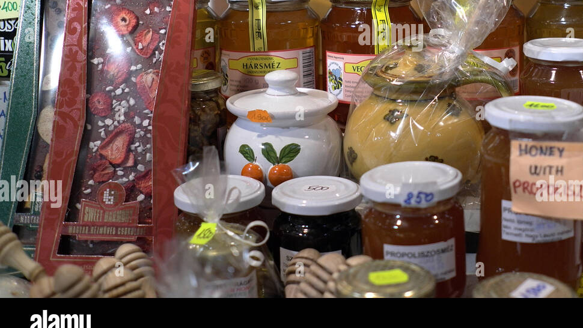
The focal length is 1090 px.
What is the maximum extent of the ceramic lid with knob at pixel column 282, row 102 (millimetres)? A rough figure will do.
88 millimeters

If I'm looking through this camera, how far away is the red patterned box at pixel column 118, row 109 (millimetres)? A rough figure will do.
838 millimeters

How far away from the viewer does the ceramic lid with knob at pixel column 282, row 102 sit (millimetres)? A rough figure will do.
848 millimeters

